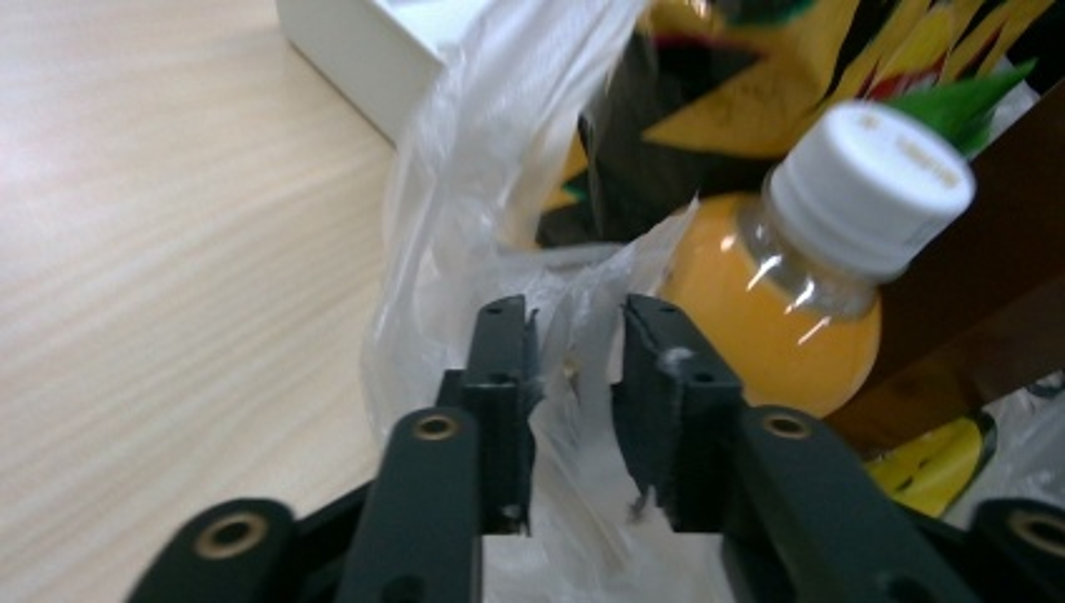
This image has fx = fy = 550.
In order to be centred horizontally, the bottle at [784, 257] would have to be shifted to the left.
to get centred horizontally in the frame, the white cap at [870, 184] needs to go left.
